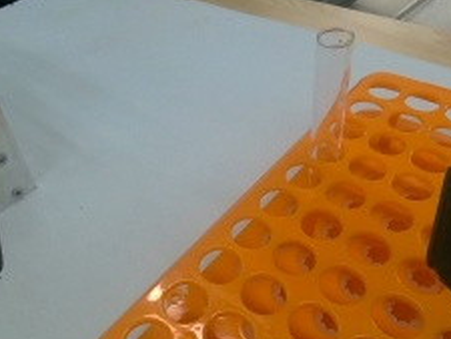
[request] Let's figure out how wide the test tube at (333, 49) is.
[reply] ~15 mm
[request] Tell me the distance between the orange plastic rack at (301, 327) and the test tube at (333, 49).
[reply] ~112 mm
